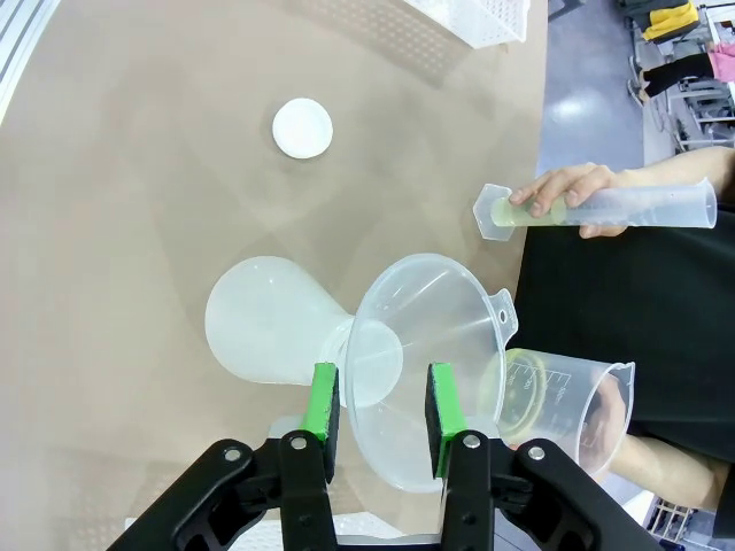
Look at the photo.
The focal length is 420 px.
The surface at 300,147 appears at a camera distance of 13.5 inches.
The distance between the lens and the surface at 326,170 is 14.5 inches.
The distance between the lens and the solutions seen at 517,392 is 13.0 inches.
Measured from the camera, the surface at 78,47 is 9.2 inches away.
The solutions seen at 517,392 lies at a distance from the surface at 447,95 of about 13.0 inches.
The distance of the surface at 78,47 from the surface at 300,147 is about 8.6 inches.
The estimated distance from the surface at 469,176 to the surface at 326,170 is 7.3 inches.
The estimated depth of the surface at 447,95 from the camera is 17.4 inches.
